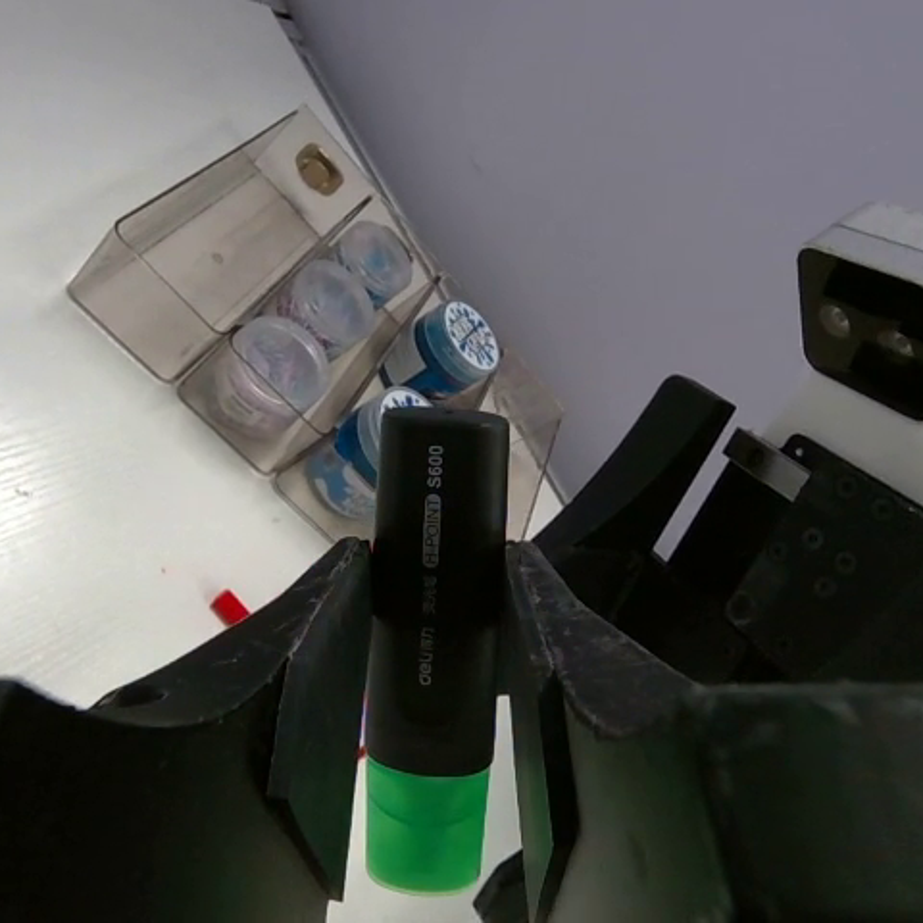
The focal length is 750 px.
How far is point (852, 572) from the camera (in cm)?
17.7
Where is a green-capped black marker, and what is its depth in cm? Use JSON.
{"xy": [443, 485], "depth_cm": 13.6}
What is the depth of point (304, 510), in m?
0.470
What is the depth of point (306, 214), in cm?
59.5
